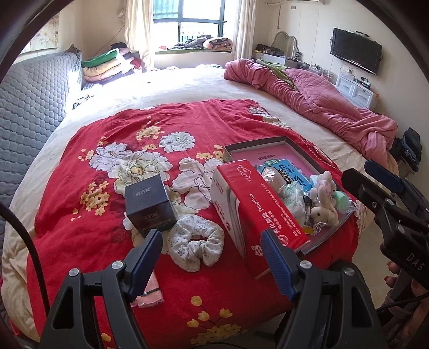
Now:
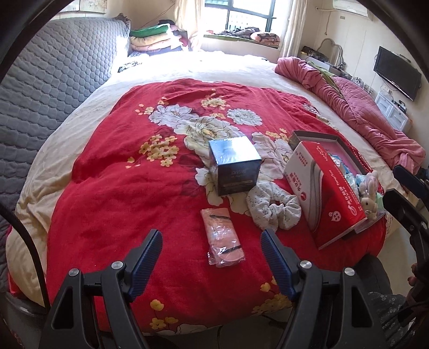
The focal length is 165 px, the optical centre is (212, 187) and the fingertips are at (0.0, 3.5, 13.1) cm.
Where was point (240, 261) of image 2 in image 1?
[159, 303]
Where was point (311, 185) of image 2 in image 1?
[231, 214]
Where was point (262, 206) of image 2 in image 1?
[178, 246]
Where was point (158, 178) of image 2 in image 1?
[92, 229]
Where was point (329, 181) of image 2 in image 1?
[247, 210]
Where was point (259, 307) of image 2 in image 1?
[196, 339]
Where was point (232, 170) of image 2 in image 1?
[143, 215]
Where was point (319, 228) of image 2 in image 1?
[248, 260]
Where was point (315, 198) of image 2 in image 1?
[237, 229]
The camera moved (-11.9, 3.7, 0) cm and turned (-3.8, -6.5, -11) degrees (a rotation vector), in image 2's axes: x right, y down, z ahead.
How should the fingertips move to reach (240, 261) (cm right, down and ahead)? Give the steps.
Same point in image 1: (159, 303)
Lens distortion: too large to triangulate
Estimated depth ≈ 20.4 cm
Right of the camera ≈ 3.7 cm
Down from the camera ≈ 9.9 cm
Offset = (right, down, depth) - fingertips = (3.7, 9.9, 20.4) - (0.0, 3.5, 13.1) = (3.7, 6.4, 7.3) cm
Is that point where the fingertips would close? no
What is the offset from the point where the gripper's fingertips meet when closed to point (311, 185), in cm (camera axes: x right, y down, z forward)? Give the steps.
Same point in image 1: (231, 214)
Lens distortion: too large to triangulate
Estimated depth ≈ 24.3 cm
Right of the camera ≈ 16.7 cm
Down from the camera ≈ -0.5 cm
Offset = (right, down, depth) - fingertips = (16.7, -0.5, 24.3) - (0.0, 3.5, 13.1) = (16.7, -4.0, 11.2) cm
Is that point where the fingertips would close? no
